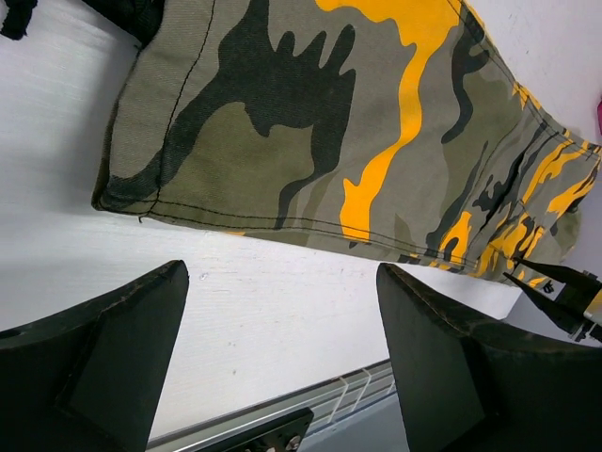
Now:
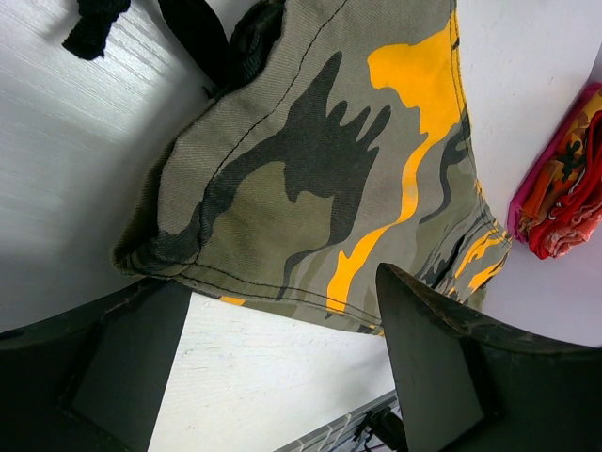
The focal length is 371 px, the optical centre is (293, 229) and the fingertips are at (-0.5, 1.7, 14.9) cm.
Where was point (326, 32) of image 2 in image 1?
out of view
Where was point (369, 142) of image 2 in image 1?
[338, 66]
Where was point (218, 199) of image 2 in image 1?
[178, 144]
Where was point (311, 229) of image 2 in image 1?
[292, 159]
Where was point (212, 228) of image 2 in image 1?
[176, 170]
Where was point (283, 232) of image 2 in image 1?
[259, 165]
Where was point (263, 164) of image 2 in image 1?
[219, 107]
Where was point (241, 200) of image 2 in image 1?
[204, 142]
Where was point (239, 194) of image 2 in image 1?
[201, 138]
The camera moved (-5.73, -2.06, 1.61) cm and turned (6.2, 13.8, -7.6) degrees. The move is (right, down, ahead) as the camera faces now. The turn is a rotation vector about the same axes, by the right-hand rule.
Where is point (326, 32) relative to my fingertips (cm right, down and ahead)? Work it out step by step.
Same point in image 1: out of view, so can't triangulate
Depth ≈ 13.0 cm
Right of the camera = (x - centre x) × depth / focal length = (326 - 293) × 13.0 / 371 = 1.2 cm
Down from the camera = (y - centre y) × depth / focal length = (32 - 229) × 13.0 / 371 = -6.9 cm
From the fingertips = (right, down, depth) - fingertips = (1.2, -6.9, 13.0) - (-0.5, 1.7, 14.9) = (1.7, -8.6, -1.9) cm
Would closing now pinch that exact spot? no
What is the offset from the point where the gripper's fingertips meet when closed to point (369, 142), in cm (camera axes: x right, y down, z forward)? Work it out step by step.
Same point in image 1: (338, 66)
Lens distortion: small
Without the rotation = (338, 66) rotated by (-6.2, -13.8, 7.6) degrees = (266, 114)
Shift in x = 266 - 369 = -103 px
Pixels from centre = 266 - 293 = -27 px
Depth = (focal length × move right - pixels from centre × move ahead) / shift = (371 × (-5.73) - (-27) × 1.61) / (-103) = (-2125.83 - (-43.47)) / (-103) = -2082.36 / (-103) = 20.2 cm
Right of the camera = (x - centre x) × depth / focal length = (369 - 293) × 20.2 / 371 = 4.1 cm
Down from the camera = (y - centre y) × depth / focal length = (142 - 229) × 20.2 / 371 = -4.7 cm
From the fingertips = (right, down, depth) - fingertips = (4.1, -4.7, 20.2) - (-0.5, 1.7, 14.9) = (4.6, -6.4, 5.3) cm
Would closing now pinch that exact spot? no
